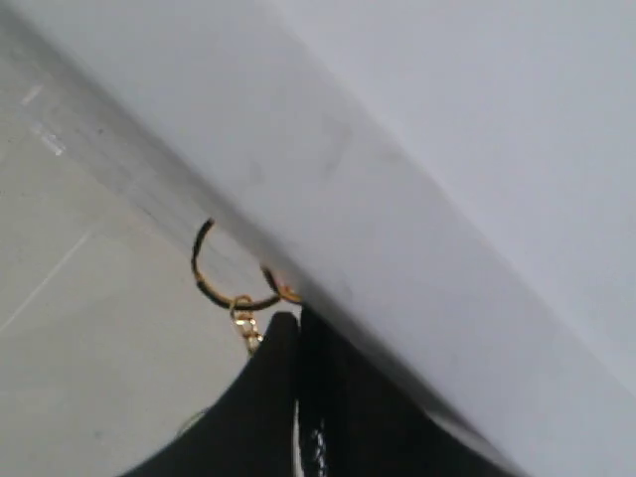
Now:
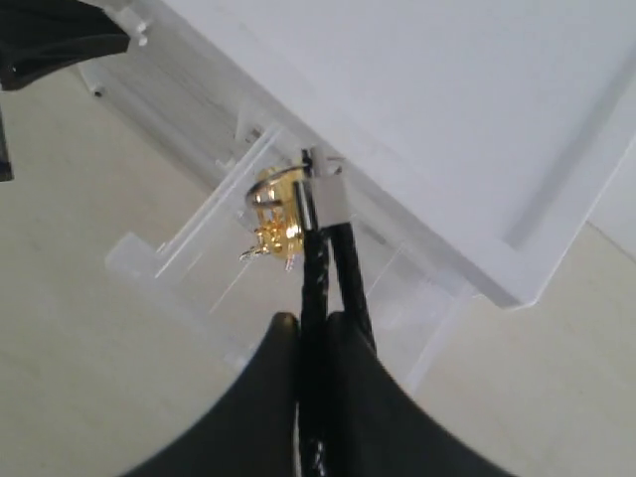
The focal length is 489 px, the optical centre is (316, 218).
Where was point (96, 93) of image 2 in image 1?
out of view
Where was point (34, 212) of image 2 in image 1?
out of view
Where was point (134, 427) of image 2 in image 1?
out of view
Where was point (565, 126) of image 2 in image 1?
out of view
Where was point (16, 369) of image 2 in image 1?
out of view
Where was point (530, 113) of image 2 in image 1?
out of view
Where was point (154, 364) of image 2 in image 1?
out of view
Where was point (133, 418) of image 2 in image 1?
out of view
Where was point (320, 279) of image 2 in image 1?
moved
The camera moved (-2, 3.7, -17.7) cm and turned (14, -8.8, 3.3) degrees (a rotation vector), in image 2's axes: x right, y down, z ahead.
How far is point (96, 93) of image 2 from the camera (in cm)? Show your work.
Match in image 1: out of view, so can't triangulate
Depth ≈ 46.0 cm
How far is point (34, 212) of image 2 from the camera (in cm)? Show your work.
Match in image 1: out of view, so can't triangulate
Depth ≈ 42.8 cm
